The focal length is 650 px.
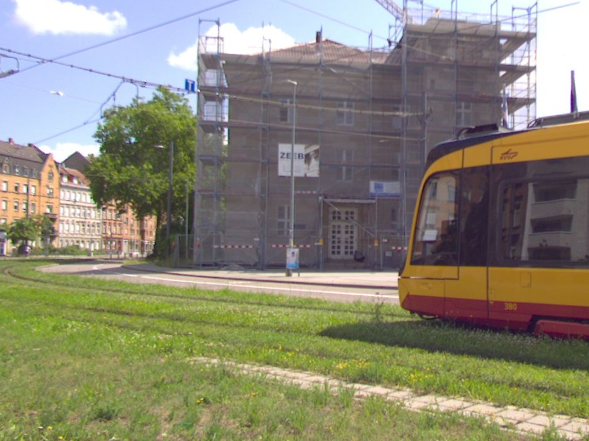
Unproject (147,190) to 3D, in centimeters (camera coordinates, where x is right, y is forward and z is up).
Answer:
(-1323, 6180, 273)

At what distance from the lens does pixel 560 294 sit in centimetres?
889

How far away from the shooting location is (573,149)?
8.92 metres

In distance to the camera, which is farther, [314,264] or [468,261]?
[314,264]

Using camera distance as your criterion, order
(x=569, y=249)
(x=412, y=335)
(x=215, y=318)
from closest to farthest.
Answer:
(x=569, y=249) < (x=412, y=335) < (x=215, y=318)

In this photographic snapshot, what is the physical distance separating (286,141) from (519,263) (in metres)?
32.1

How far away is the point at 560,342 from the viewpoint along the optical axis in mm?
8797

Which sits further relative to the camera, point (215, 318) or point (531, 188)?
point (215, 318)

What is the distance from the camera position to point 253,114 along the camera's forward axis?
4079 centimetres

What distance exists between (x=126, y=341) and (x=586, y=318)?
21.2ft

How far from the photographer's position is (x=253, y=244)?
38.8 meters

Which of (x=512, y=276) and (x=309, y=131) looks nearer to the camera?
(x=512, y=276)

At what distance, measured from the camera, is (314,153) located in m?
39.3

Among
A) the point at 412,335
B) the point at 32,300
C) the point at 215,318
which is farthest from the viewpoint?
the point at 32,300

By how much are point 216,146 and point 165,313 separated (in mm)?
26019

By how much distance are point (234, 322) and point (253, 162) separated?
1087 inches

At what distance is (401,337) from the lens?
9639mm

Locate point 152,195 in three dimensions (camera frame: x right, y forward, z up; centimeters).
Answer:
(-1276, 6130, 214)

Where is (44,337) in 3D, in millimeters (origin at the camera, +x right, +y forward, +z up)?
(-3737, 10379, -1728)

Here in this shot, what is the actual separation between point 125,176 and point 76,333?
53572 mm

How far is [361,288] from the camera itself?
75.0 feet

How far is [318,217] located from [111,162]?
31.1m

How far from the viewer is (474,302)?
33.3 feet
